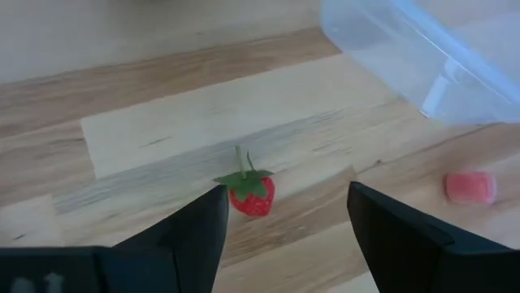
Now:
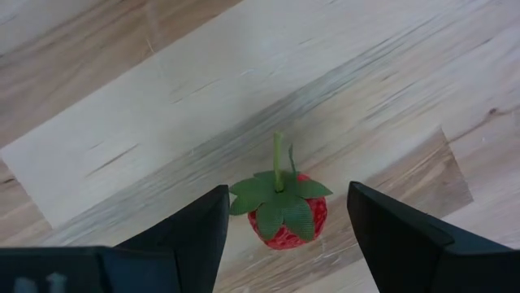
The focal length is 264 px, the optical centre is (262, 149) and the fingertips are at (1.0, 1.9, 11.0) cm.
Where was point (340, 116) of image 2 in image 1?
[297, 146]
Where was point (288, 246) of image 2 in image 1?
[253, 212]
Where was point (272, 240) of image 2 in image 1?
[244, 203]
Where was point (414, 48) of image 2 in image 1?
[343, 119]
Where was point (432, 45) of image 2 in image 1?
[352, 119]
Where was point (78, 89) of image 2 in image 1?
[148, 95]
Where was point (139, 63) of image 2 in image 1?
[191, 90]
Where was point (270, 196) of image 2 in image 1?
[240, 182]
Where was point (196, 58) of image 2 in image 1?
[225, 95]
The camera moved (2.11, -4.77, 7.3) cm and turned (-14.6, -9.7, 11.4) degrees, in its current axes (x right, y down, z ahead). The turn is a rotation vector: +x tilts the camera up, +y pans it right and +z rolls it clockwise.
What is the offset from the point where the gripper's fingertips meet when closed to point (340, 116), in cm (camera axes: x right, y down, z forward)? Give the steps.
In image 1: (297, 146)
Lens distortion: small
With the camera's turn undone = (297, 146) rotated by (14.6, 9.7, -11.4) degrees = (338, 64)
Shift in y = 64 - 116 = -52 px
Pixels from centre = 64 - 149 = -85 px
Depth = (focal length * move down - pixels from centre * move ahead) / shift = (264 * (-4.77) - (-85) * 7.3) / (-52) = (-1259.28 - (-620.5)) / (-52) = -638.78 / (-52) = 12.3 cm
Right of the camera = (x - centre x) * depth / focal length = (340 - 262) * 12.3 / 264 = 3.6 cm
Down from the camera = (y - centre y) * depth / focal length = (116 - 149) * 12.3 / 264 = -1.5 cm
From the fingertips = (right, down, depth) - fingertips = (3.6, -1.5, 12.3) - (1.0, 1.9, 11.0) = (2.6, -3.4, 1.3) cm
Is that point where the fingertips would close? no
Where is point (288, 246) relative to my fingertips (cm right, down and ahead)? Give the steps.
In image 1: (253, 212)
Lens distortion: small
With the camera's turn undone = (253, 212) rotated by (14.6, 9.7, -11.4) degrees = (303, 140)
Shift in y = 140 - 246 = -106 px
Pixels from centre = 140 - 149 = -9 px
Depth = (focal length * move down - pixels from centre * move ahead) / shift = (264 * (-4.77) - (-9) * 7.3) / (-106) = (-1259.28 - (-65.7)) / (-106) = -1193.58 / (-106) = 11.3 cm
Right of the camera = (x - centre x) * depth / focal length = (288 - 262) * 11.3 / 264 = 1.1 cm
Down from the camera = (y - centre y) * depth / focal length = (246 - 149) * 11.3 / 264 = 4.2 cm
From the fingertips = (right, down, depth) - fingertips = (1.1, 4.2, 11.3) - (1.0, 1.9, 11.0) = (0.1, 2.3, 0.3) cm
Is that point where the fingertips would close? no
